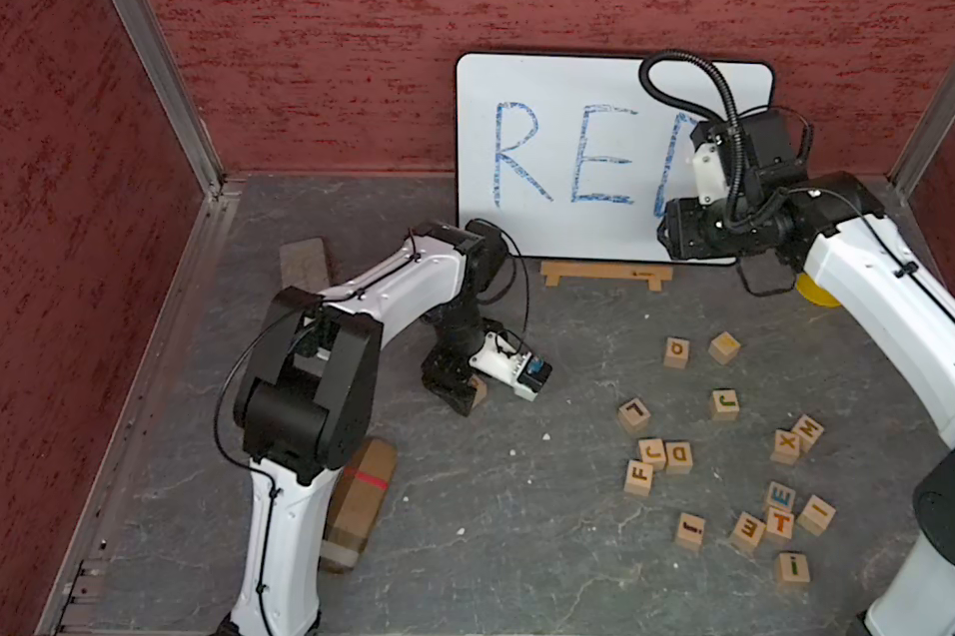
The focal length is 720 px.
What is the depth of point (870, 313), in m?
0.548
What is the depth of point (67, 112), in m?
0.883
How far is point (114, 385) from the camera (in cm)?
99.4
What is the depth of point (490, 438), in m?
0.940
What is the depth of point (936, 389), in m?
0.502
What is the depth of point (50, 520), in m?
0.861
